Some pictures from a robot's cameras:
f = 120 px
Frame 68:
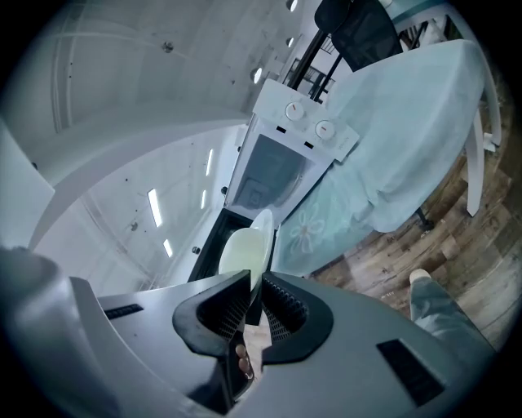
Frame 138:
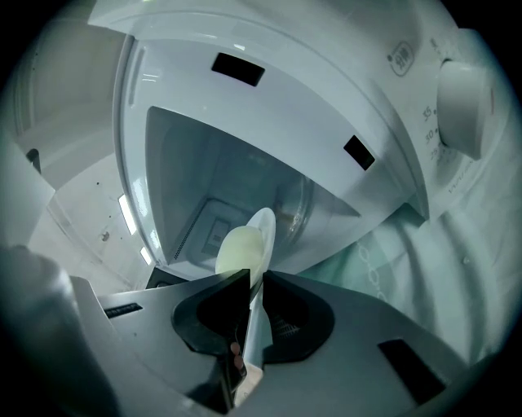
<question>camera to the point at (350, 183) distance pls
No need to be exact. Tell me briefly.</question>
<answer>About 7 cm from the camera.</answer>
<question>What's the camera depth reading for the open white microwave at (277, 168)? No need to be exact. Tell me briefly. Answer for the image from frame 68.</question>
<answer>The depth is 35 cm.</answer>
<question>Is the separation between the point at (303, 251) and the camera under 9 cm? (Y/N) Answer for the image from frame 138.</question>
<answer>N</answer>
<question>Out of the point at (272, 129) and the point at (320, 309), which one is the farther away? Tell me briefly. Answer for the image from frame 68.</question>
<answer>The point at (272, 129) is the more distant one.</answer>
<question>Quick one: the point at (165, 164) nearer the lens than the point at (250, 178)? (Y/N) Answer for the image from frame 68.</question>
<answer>N</answer>
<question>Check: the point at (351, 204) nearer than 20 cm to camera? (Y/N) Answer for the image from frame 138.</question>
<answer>Y</answer>
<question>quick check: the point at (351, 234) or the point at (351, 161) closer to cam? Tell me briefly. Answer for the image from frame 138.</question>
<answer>That would be the point at (351, 161).</answer>
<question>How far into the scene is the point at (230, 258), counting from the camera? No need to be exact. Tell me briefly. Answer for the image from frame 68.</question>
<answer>About 14 cm.</answer>
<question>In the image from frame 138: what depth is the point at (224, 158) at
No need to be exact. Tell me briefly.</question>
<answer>That's 33 cm.</answer>
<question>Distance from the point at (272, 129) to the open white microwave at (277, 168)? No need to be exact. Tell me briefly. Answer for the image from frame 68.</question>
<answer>Straight line: 11 cm.</answer>
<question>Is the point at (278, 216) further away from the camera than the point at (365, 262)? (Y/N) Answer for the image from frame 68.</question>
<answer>N</answer>
